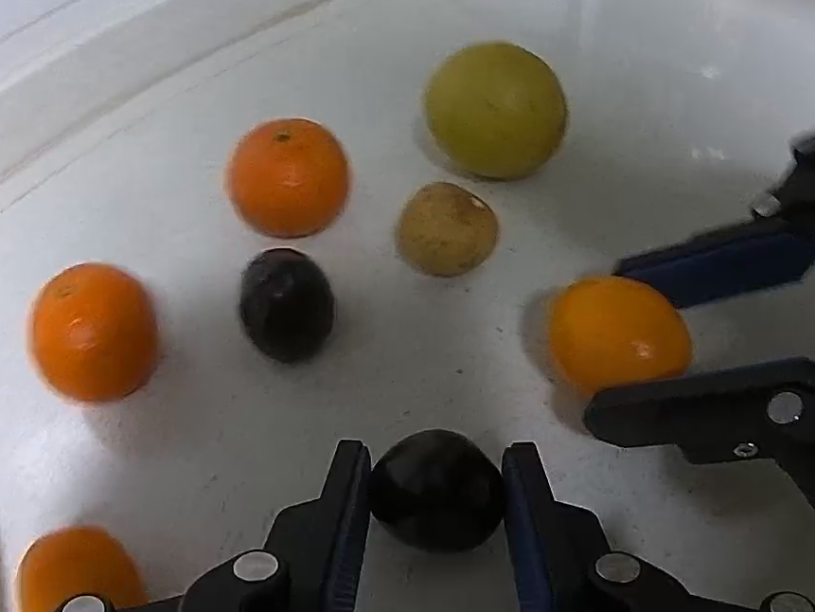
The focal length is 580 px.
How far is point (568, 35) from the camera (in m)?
0.300
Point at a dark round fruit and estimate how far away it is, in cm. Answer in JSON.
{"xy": [437, 491], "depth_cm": 10.8}
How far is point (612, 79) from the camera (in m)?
0.265
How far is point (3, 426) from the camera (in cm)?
14.6
